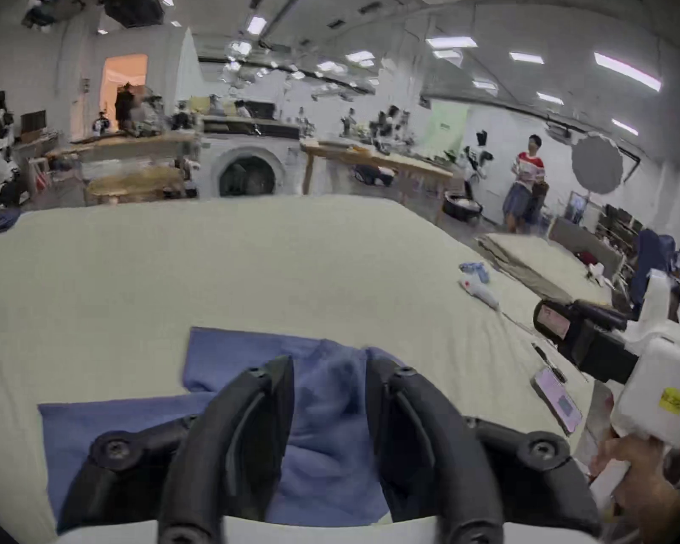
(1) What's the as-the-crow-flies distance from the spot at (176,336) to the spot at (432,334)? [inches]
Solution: 17.7in
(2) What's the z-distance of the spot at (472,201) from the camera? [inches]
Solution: 142.5in
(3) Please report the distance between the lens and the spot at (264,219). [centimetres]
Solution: 70.6cm
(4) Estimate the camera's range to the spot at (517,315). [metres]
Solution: 0.554m
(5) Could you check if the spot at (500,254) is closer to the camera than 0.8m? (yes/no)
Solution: no
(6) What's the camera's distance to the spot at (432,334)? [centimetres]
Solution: 44.7cm
